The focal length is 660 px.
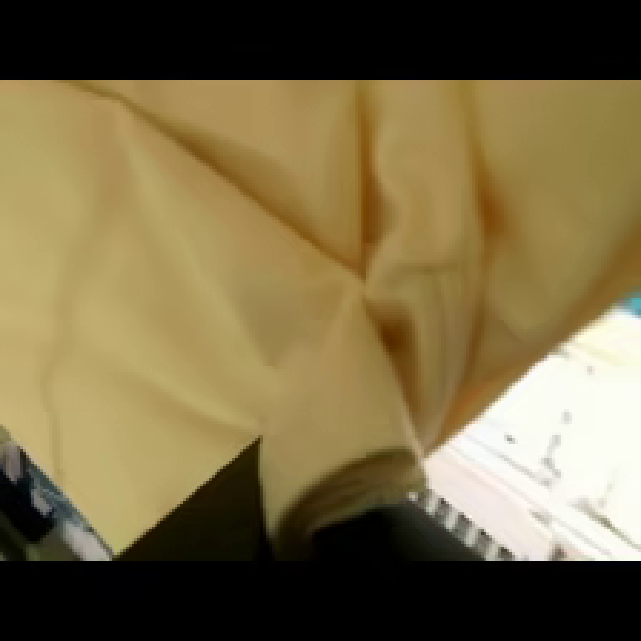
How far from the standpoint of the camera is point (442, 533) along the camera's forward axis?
10.9 centimetres
